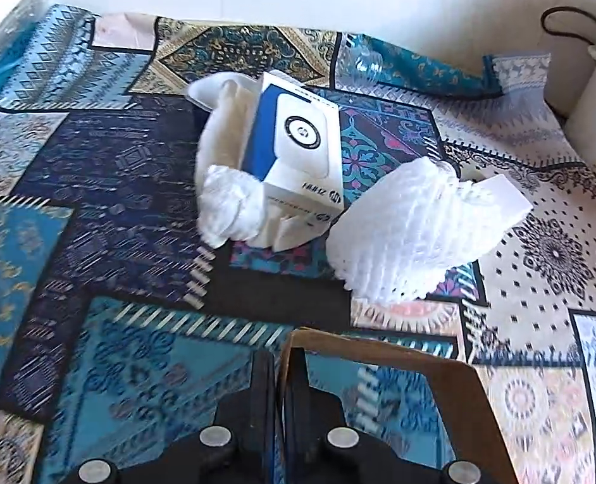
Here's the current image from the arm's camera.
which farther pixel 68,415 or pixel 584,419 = pixel 584,419
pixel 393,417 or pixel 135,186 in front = pixel 393,417
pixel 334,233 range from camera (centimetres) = 24.6
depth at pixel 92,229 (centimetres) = 27.3
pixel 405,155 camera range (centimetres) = 38.4
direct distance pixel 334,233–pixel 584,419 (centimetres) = 25.2
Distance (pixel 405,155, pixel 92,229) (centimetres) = 30.3
